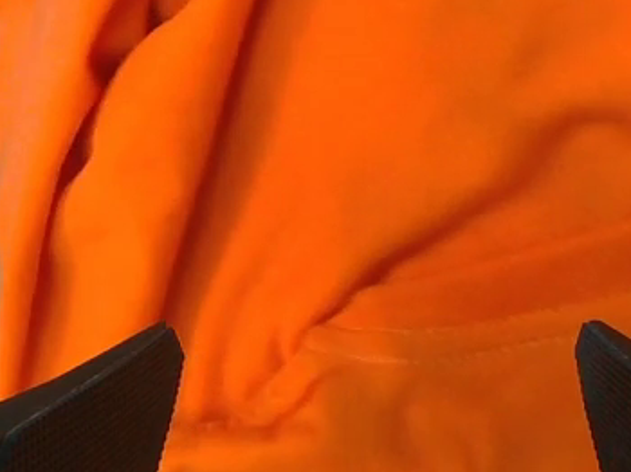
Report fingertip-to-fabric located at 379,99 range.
8.5cm

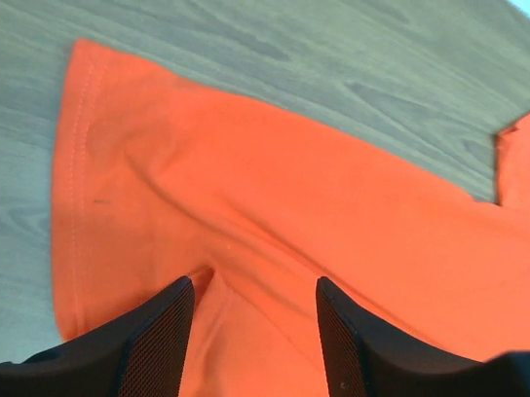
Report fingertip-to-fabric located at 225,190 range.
13.0cm

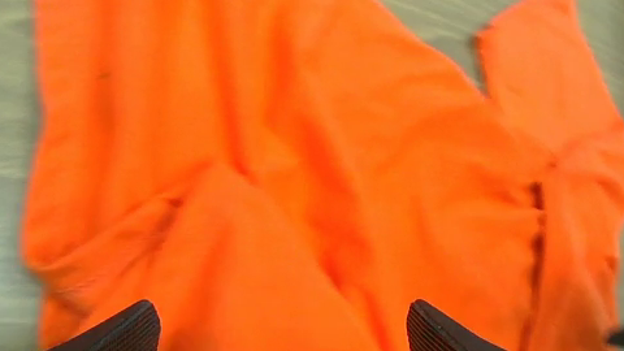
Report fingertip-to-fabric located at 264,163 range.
12.0cm

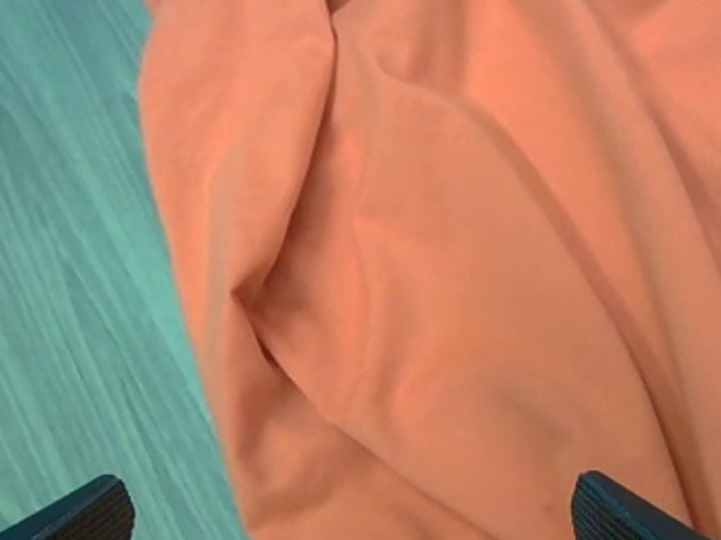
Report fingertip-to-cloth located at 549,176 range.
18.8cm

